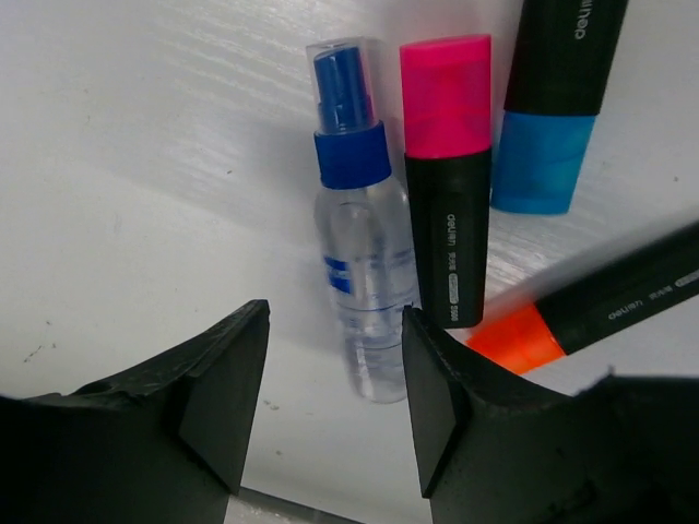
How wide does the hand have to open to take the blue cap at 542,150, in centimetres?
2.6 cm
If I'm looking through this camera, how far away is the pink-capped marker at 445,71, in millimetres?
122 mm
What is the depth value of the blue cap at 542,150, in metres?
0.130 m
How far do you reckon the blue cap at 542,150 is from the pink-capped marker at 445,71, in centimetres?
3.8 cm
